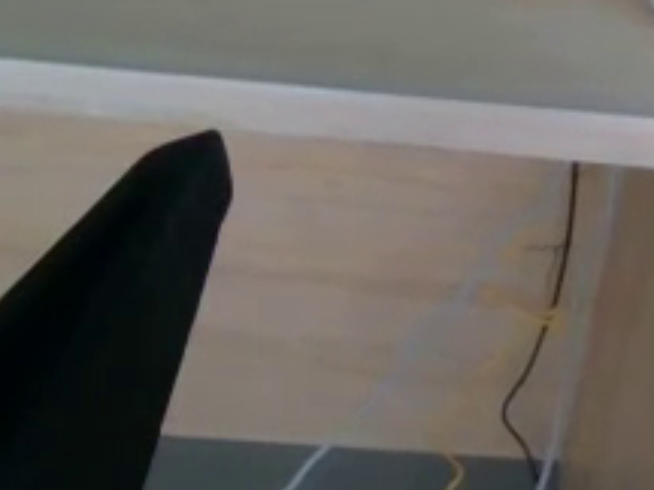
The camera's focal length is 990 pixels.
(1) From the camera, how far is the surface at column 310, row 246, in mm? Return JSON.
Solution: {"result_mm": 1011}
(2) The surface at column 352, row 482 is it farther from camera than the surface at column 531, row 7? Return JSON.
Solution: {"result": true}
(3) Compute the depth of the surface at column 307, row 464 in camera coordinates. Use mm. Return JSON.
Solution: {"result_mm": 1241}
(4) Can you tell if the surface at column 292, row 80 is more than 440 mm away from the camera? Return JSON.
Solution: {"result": false}
